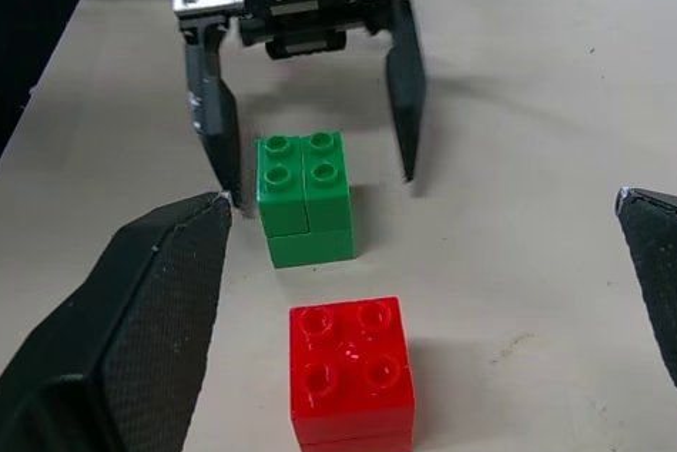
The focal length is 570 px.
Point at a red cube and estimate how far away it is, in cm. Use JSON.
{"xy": [352, 379], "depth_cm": 13.8}
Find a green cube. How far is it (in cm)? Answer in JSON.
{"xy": [304, 197], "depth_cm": 18.3}
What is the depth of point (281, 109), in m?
0.266
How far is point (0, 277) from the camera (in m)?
0.205
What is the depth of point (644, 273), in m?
0.092
